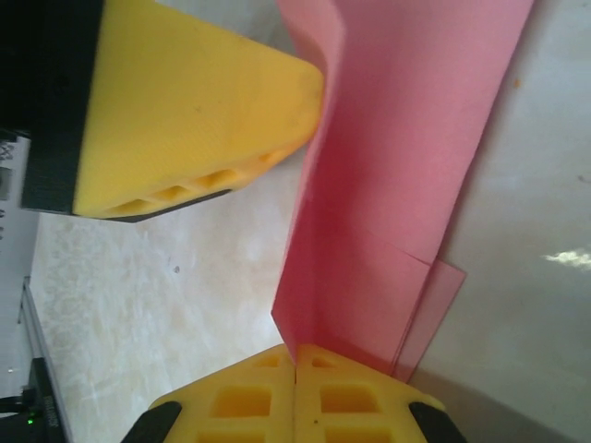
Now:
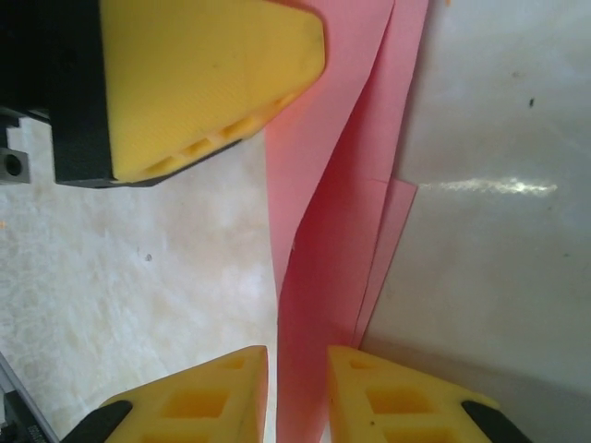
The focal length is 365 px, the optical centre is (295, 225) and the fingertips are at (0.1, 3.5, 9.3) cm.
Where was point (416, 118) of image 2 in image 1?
[472, 201]
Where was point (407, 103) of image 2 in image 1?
[464, 183]
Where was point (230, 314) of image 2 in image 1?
[239, 346]
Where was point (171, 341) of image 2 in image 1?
[179, 355]
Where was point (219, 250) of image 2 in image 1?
[241, 281]
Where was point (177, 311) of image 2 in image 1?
[192, 328]
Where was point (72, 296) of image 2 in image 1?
[105, 286]
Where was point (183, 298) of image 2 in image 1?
[199, 317]
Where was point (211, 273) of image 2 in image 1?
[230, 302]
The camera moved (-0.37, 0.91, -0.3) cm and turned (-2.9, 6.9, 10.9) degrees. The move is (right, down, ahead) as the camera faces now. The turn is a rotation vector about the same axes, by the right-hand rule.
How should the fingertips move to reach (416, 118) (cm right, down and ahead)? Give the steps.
Match in image 1: (472, 201)
Lens distortion: small
Corrected for the turn = (472, 201) rotated by (2.9, -6.9, -10.9) degrees = (413, 156)
Disparity in y = 156 - 118 = 38 px
Pixels from centre = 156 - 225 = -69 px
Depth = (focal length × move down - pixels from centre × move ahead) / disparity = (365 × 0.91 - (-69) × (-0.3)) / 38 = (332.15 - 20.7) / 38 = 311.45 / 38 = 8.2 cm
Right of the camera = (x - centre x) × depth / focal length = (416 - 295) × 8.2 / 365 = 2.7 cm
Down from the camera = (y - centre y) × depth / focal length = (118 - 225) × 8.2 / 365 = -2.4 cm
From the fingertips = (right, down, depth) - fingertips = (2.7, -2.4, 8.2) - (0.1, 3.5, 9.3) = (2.6, -5.9, -1.1) cm
Between the fingers? no
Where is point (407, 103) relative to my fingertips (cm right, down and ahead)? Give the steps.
Match in image 1: (464, 183)
Lens distortion: small
Corrected for the turn = (464, 183) rotated by (2.9, -6.9, -10.9) degrees = (403, 140)
Disparity in y = 140 - 103 = 37 px
Pixels from centre = 140 - 225 = -85 px
Depth = (focal length × move down - pixels from centre × move ahead) / disparity = (365 × 0.91 - (-85) × (-0.3)) / 37 = (332.15 - 25.5) / 37 = 306.65 / 37 = 8.3 cm
Right of the camera = (x - centre x) × depth / focal length = (407 - 295) × 8.3 / 365 = 2.5 cm
Down from the camera = (y - centre y) × depth / focal length = (103 - 225) × 8.3 / 365 = -2.8 cm
From the fingertips = (right, down, depth) - fingertips = (2.5, -2.8, 8.3) - (0.1, 3.5, 9.3) = (2.4, -6.3, -1.0) cm
Between the fingers? no
